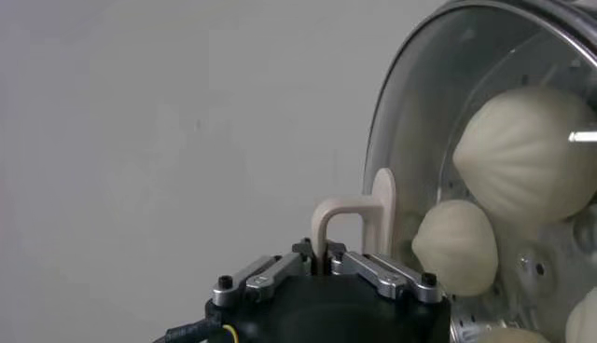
**Width across the baozi seen at 454,249, please. Measure in inches.**
Roughly 2.3 inches.

**From this vantage point, how far off is the baozi seen at 454,249 (inches)?**
Its depth is about 9.0 inches.

